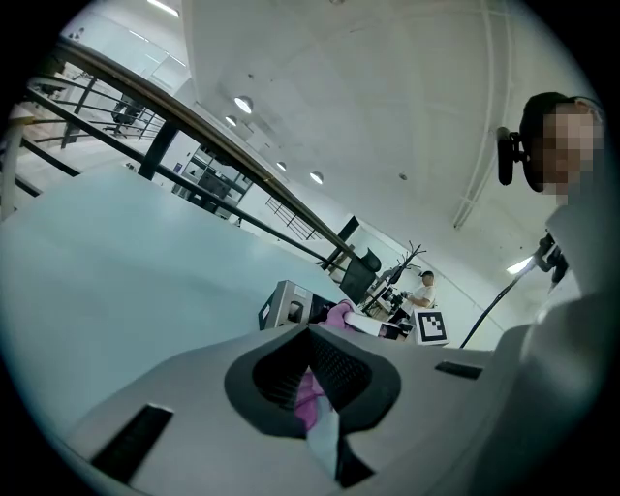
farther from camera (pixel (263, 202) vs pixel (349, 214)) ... pixel (263, 202)
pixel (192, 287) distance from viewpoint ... 0.20 meters
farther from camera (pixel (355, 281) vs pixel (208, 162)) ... pixel (208, 162)
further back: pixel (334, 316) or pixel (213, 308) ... pixel (334, 316)
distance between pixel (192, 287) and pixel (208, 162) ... 7.22 meters
